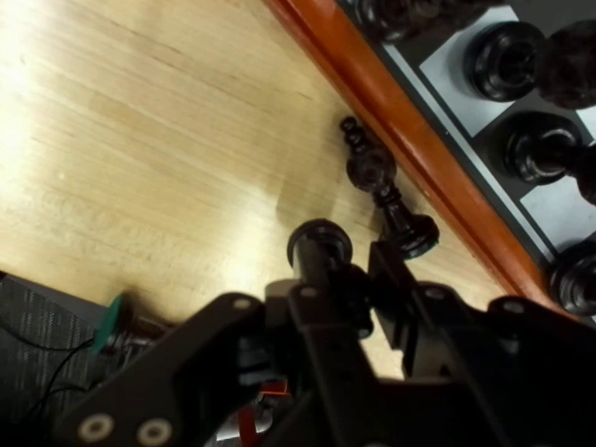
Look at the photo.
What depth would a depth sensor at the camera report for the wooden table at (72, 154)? Roughly 8 inches.
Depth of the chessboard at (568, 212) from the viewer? Depth: 9 inches.
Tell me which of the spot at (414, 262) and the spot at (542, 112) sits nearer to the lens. The spot at (542, 112) is nearer the lens.
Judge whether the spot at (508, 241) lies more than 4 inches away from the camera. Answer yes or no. Yes
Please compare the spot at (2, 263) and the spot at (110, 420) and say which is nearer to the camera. The spot at (110, 420), by the look of it.
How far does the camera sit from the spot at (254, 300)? Its depth is about 5 inches.
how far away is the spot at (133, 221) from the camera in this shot Around 8 inches.
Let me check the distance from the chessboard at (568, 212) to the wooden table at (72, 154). About 9 inches.
